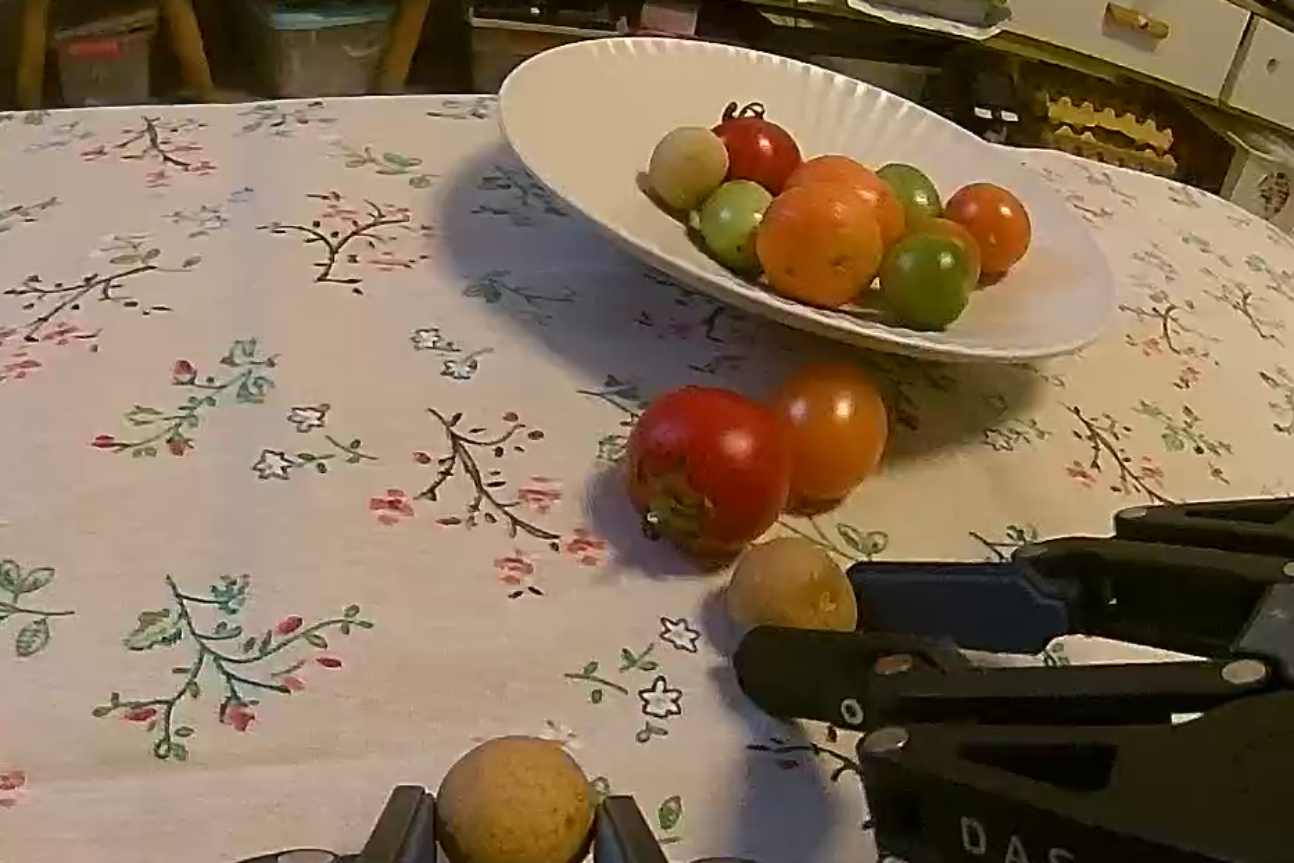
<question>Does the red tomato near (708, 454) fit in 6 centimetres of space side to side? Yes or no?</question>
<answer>yes</answer>
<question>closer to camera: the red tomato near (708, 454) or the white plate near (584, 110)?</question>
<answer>red tomato</answer>
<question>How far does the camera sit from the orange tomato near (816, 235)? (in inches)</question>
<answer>10.5</answer>
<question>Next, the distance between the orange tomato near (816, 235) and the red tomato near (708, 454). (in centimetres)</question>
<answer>9.5</answer>
